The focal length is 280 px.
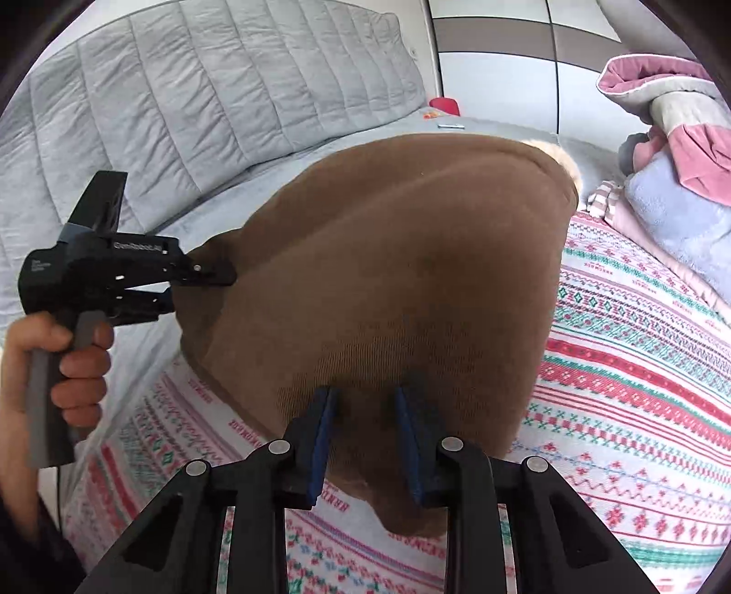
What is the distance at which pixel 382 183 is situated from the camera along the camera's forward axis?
0.18m

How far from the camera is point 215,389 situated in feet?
0.70

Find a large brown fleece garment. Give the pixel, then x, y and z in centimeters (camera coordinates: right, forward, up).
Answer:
(403, 274), at (1.9, 14.7, 2.5)

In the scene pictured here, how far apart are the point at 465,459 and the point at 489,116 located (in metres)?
2.05

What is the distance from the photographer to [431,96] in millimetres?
1322

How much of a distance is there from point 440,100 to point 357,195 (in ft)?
5.54

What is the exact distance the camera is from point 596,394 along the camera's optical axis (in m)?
0.14

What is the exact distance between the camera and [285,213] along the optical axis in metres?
0.19

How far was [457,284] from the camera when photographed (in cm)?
13.7

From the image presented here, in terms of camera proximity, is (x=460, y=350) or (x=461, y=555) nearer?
(x=461, y=555)

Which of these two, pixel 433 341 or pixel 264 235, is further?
pixel 264 235

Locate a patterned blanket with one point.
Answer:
(639,364)

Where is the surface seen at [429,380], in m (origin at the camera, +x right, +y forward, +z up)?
(0.028, 0.123, -0.026)

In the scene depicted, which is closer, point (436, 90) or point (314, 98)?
point (314, 98)

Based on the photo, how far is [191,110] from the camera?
14.50 inches

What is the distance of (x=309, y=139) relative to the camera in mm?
621

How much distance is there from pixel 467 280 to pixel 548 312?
0.05m

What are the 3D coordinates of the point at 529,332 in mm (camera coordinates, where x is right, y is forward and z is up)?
(80, 123, -5)

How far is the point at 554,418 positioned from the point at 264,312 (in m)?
0.20
